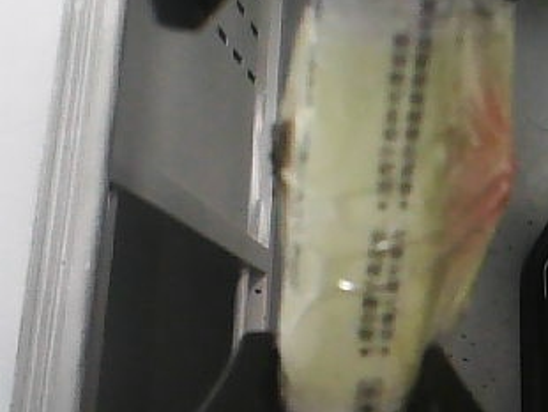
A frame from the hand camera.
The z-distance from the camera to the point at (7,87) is 0.264 m.
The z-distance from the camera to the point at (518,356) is 1.029 m.
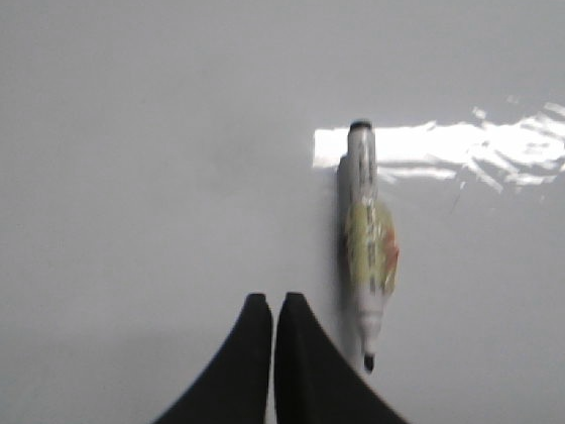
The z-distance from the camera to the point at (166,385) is 0.265 m.
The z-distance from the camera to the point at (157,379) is 0.265 m.
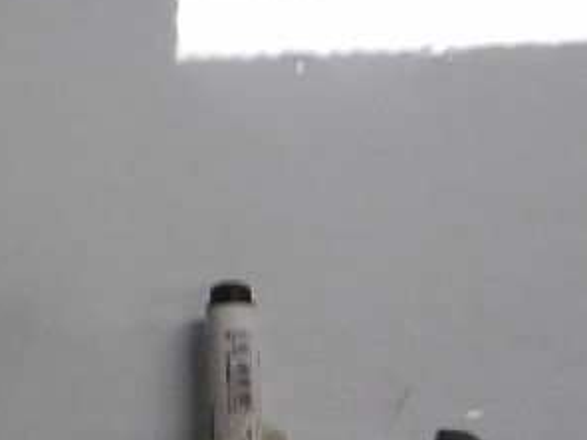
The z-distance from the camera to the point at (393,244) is 0.343 m.
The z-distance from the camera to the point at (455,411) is 0.335 m.
